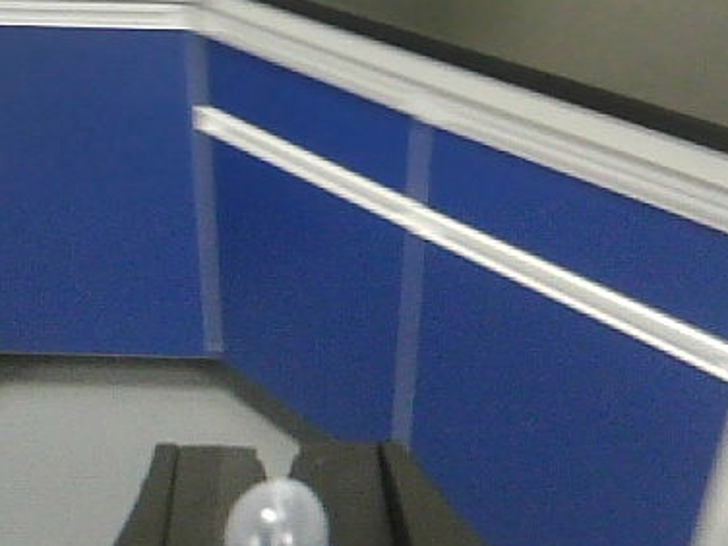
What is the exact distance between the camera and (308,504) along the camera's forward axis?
0.097 meters

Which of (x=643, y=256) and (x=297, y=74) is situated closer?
(x=643, y=256)

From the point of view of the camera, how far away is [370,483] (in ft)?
0.360

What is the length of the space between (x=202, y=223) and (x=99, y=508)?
43.7 cm

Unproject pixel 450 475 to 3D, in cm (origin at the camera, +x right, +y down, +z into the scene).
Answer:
(11.1, 26.3, 126.4)

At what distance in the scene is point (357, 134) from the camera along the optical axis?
111.4 cm

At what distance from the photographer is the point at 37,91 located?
1258 mm

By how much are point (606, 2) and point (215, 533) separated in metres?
1.078

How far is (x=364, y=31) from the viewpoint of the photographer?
1.036m

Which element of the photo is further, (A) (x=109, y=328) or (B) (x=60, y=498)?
(A) (x=109, y=328)

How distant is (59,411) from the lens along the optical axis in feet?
4.962

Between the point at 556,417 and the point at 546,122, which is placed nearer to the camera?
the point at 546,122

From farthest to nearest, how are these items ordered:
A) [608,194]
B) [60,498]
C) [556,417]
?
1. [60,498]
2. [556,417]
3. [608,194]

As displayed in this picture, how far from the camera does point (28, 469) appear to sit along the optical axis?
1407mm

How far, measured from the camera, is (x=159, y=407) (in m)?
1.529

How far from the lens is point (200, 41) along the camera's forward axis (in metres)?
1.227

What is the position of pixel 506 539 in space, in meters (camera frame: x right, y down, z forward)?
(0.179, 0.338, 1.244)

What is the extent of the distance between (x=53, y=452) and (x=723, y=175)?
1.040 meters

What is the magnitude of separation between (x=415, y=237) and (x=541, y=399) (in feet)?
0.759

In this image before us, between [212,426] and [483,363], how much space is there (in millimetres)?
541

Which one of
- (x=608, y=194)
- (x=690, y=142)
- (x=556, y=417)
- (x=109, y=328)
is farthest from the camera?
(x=109, y=328)

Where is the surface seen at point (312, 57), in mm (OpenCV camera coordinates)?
(-59, -251, 1109)
